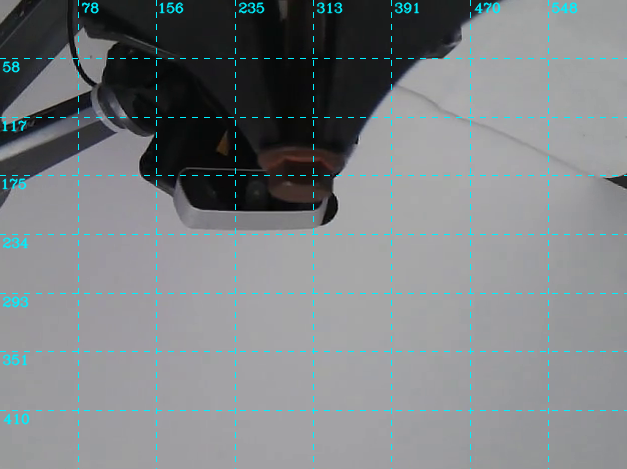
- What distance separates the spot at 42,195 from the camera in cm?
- approximately 67.0 centimeters
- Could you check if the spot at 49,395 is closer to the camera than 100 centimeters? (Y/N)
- Y
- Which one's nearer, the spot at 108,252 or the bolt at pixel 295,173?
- the bolt at pixel 295,173
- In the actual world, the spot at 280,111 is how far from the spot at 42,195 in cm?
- approximately 66.7 centimeters
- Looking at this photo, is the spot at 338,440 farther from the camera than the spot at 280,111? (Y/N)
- Y
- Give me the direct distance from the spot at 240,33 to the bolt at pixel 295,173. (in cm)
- approximately 4.2 centimeters
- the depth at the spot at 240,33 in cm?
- approximately 7.1 centimeters
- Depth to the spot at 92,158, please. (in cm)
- approximately 69.5 centimeters
